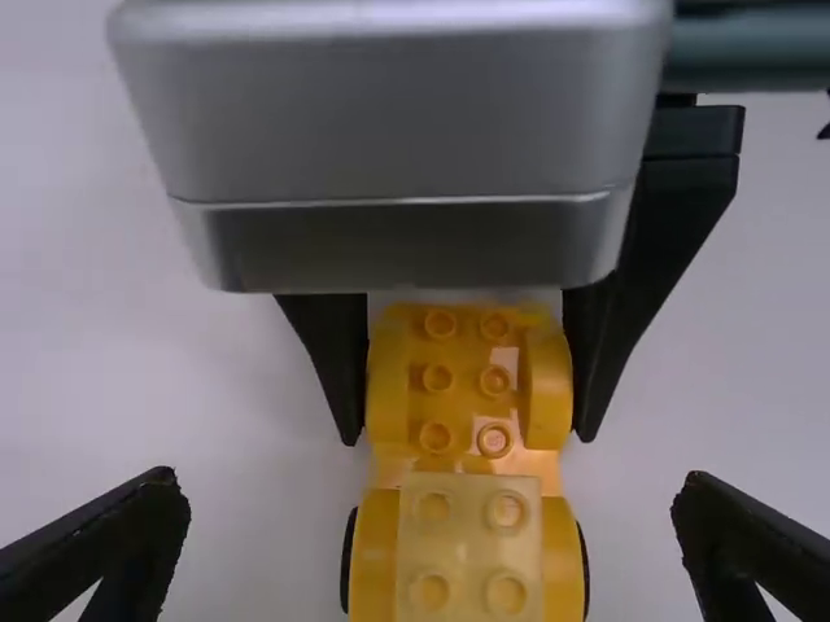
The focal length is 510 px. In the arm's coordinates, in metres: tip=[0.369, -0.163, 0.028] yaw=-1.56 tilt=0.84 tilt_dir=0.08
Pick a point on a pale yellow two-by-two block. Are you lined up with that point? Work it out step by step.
Pale yellow two-by-two block: pixel (470, 546)
Spot straight below the gripper: (436, 502)
Gap right in the image: about 0.008 m
Gap up in the image: about -0.009 m
Image right, in the arm's axes = (cos(yaw), sin(yaw)) = (cos(-1.56), sin(-1.56)) = (0.011, -1.000)
Image up, in the arm's axes = (-sin(yaw), cos(yaw)) = (1.000, 0.011)
Move = gap right * image right + gap up * image up = 0.008 * (0.011, -1.000) + (-0.009) * (1.000, 0.011) = (-0.009, -0.008) m
New position = tip + move = (0.369, -0.163) + (-0.009, -0.008) = (0.360, -0.171) m
Length of the move = sqrt((-0.009)^2 + (-0.008)^2) = 0.012 m
Lined up (within 0.02 m)? 0.012 < 0.02, so yes
